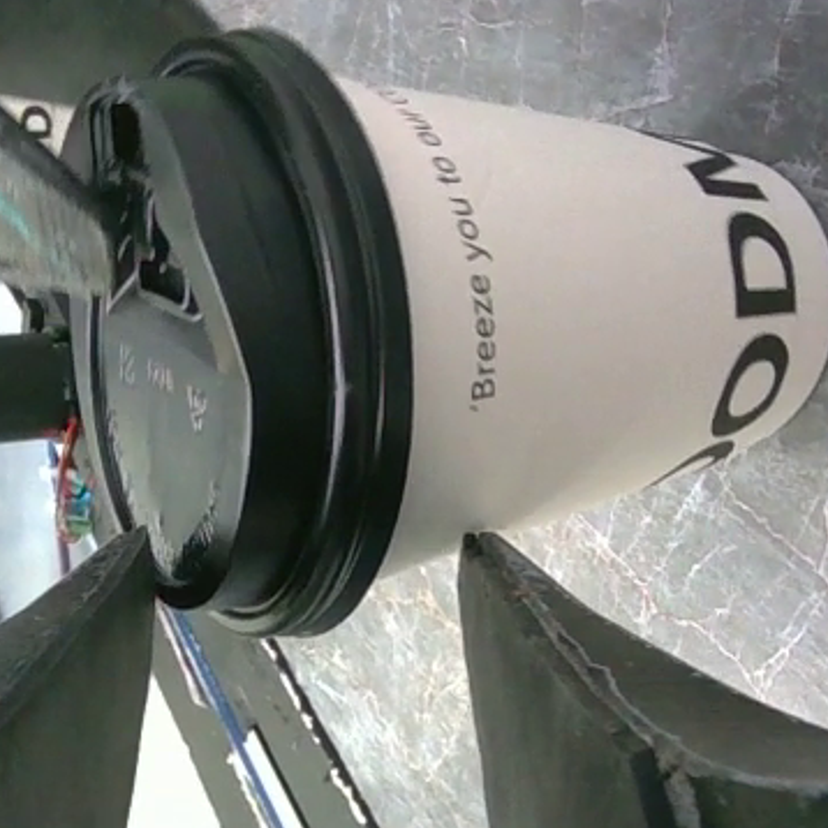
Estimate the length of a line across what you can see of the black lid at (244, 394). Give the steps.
Physical size ≈ 8.1 cm
Opposite edges: (219, 39), (261, 632)
Size in pixels = sqrt((261 - 219)^2 + (632 - 39)^2) = 594 px
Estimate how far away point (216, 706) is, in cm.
45.5
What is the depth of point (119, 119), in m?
0.138
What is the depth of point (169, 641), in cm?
49.9
